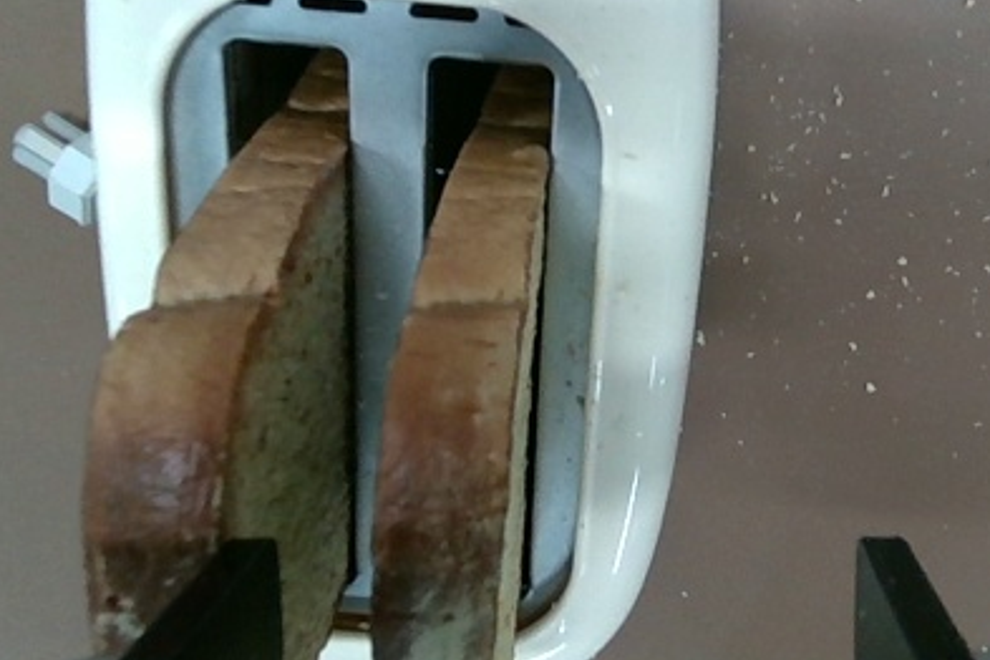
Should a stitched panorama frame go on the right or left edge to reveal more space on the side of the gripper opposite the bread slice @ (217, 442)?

right

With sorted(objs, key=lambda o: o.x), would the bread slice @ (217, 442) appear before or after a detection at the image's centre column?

before

